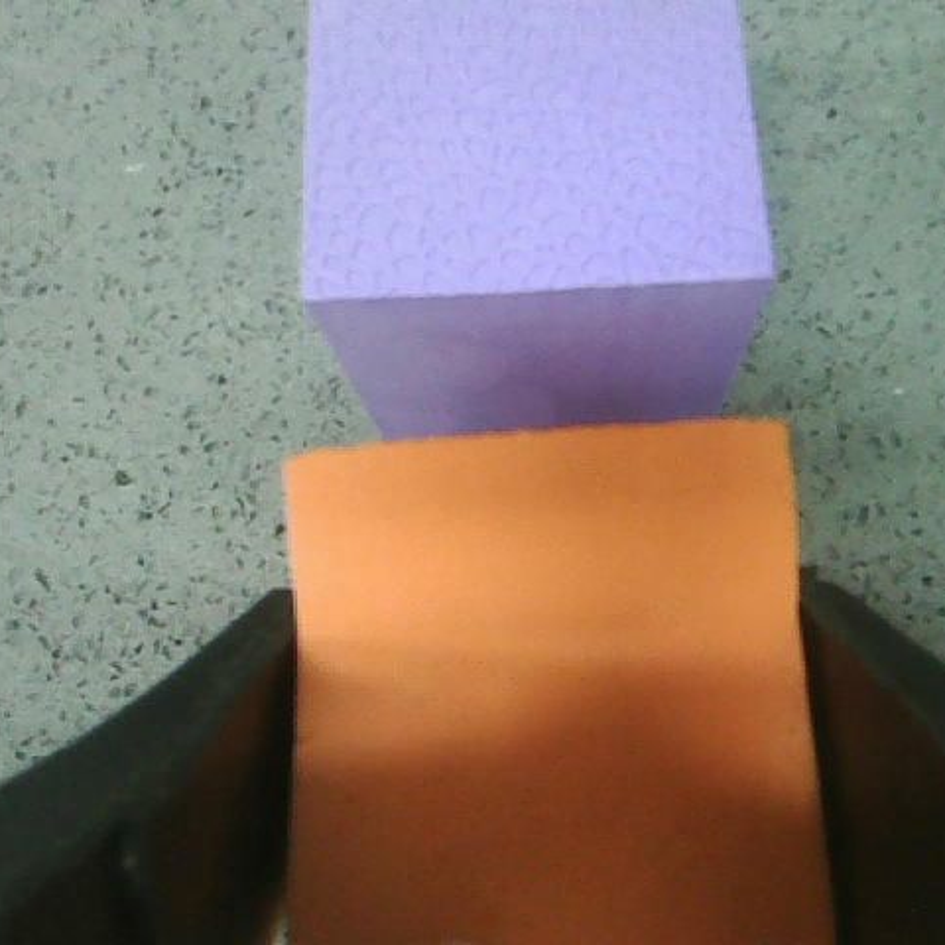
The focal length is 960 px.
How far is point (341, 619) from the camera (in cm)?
10.2
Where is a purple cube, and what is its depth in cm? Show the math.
Pixel: (538, 245)
Edge pixels: (306, 218), (766, 218)
Apparent size = 766 − 306 = 460 px
Actual size ≈ 6.0 cm
Depth = focal length × actual size / apparent size = 960 × 6.0 / 460 = 12.5 cm
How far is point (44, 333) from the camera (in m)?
0.19
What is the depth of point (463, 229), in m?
0.12
